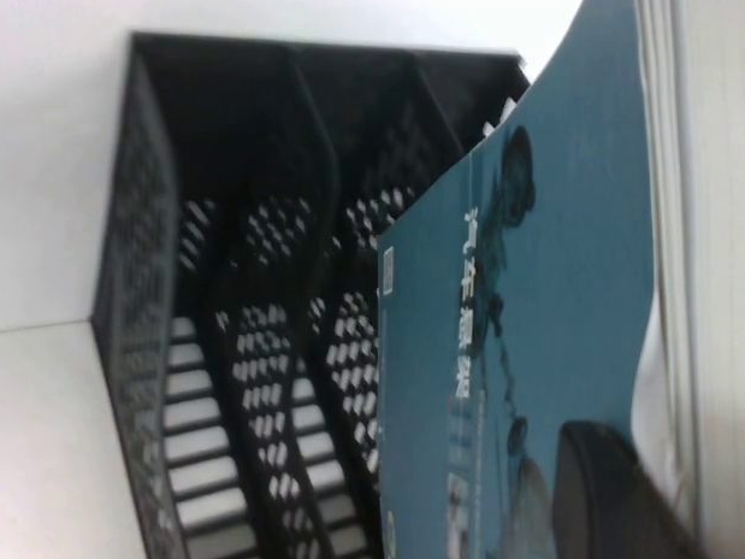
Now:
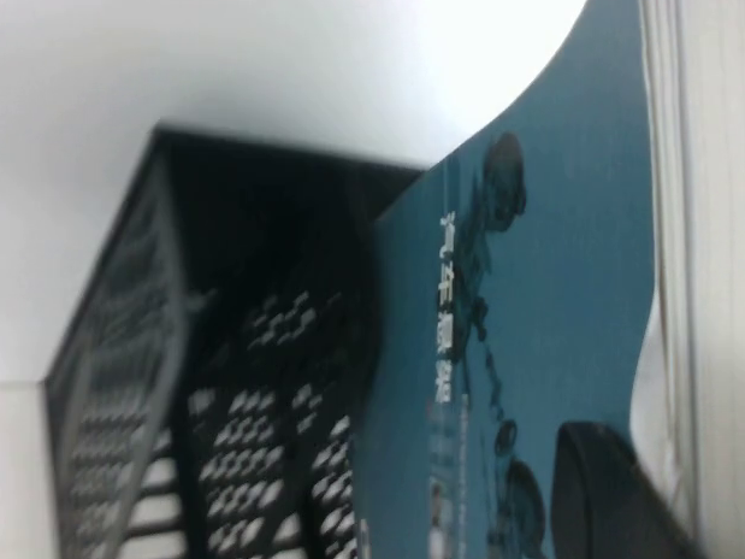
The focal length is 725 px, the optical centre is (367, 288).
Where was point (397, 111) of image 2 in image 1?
[335, 7]
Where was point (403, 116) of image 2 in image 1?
[341, 11]
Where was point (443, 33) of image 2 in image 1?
out of view
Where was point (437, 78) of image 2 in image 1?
out of view
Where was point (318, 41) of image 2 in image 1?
out of view
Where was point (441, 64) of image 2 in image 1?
out of view
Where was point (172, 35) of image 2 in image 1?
out of view
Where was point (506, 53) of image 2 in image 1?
out of view
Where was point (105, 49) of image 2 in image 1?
out of view
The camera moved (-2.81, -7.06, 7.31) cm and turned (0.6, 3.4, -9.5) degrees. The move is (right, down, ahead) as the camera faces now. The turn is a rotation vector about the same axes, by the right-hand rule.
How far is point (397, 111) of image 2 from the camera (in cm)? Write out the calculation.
In image 1: (335, 7)
Lens distortion: small
With the camera's turn undone = (335, 7) rotated by (-0.6, -3.4, 9.5) degrees = (338, 10)
Disparity in y = 10 - 111 = -101 px
Pixels from centre = 10 - 288 = -278 px
Depth = (focal length · move down - pixels from centre · move ahead) / disparity = (725 · (-7.06) - (-278) · 7.31) / (-101) = (-5118.5 - (-2032.18)) / (-101) = -3086.32 / (-101) = 30.6 cm
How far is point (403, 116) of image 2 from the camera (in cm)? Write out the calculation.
In image 1: (341, 11)
Lens distortion: small
With the camera's turn undone = (341, 11) rotated by (-0.6, -3.4, 9.5) degrees = (344, 15)
Disparity in y = 15 - 116 = -101 px
Pixels from centre = 15 - 288 = -273 px
Depth = (focal length · move down - pixels from centre · move ahead) / disparity = (725 · (-7.06) - (-273) · 7.31) / (-101) = (-5118.5 - (-1995.63)) / (-101) = -3122.87 / (-101) = 30.9 cm
